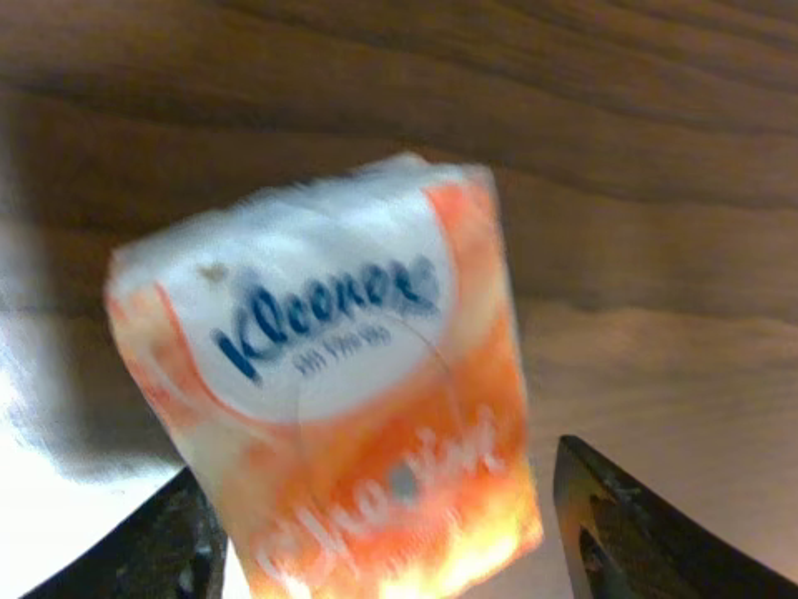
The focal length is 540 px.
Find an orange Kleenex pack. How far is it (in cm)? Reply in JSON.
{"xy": [313, 316], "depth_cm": 6.9}
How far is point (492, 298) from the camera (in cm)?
7.9
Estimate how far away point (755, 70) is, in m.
0.121
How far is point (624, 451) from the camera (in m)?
0.148
